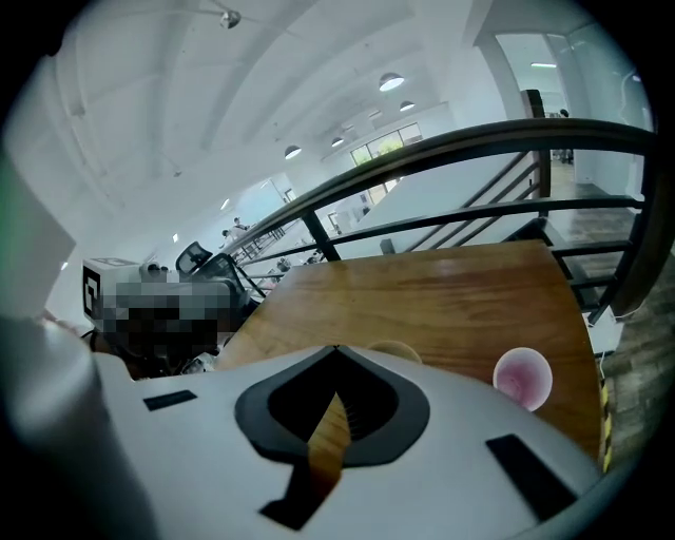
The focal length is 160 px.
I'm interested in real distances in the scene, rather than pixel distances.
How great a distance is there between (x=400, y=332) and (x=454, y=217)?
387mm

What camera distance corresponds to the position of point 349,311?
40.4 centimetres

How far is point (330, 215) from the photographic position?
681.0 cm

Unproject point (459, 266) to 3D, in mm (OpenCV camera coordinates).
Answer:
(305, -9, 329)

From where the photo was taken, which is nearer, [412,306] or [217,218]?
[412,306]

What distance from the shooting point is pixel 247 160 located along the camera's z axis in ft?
13.663

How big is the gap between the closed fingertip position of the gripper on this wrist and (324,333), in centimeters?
29.7

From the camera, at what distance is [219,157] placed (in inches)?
136.28

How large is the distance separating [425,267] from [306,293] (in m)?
0.400

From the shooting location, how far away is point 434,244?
188.0 centimetres

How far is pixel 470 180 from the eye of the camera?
1218mm

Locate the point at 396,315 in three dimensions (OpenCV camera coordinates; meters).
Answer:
(0.135, 0.100, 0.326)

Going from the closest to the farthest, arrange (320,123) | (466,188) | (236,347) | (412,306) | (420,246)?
1. (412,306)
2. (236,347)
3. (466,188)
4. (420,246)
5. (320,123)

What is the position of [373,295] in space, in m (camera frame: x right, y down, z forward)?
(0.104, 0.067, 0.404)

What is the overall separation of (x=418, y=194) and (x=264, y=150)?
523.4 centimetres

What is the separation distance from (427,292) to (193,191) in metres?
5.839

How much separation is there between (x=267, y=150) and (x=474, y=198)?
19.068 feet

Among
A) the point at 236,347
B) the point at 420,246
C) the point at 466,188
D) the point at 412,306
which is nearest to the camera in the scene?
the point at 412,306

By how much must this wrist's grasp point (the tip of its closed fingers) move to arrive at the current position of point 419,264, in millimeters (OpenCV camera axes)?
(242, -69, 301)

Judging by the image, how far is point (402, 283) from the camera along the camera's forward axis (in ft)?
1.271

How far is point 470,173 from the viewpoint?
1177 mm

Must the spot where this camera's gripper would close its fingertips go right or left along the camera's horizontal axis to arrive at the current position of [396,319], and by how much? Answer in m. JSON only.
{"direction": "right", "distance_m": 0.139}

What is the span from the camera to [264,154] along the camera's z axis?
4407 mm

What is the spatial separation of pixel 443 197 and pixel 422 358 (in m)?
1.923

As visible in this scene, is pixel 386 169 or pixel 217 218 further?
pixel 217 218

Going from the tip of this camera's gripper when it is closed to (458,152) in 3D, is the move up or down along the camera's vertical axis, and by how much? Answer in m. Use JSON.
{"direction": "up", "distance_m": 0.338}
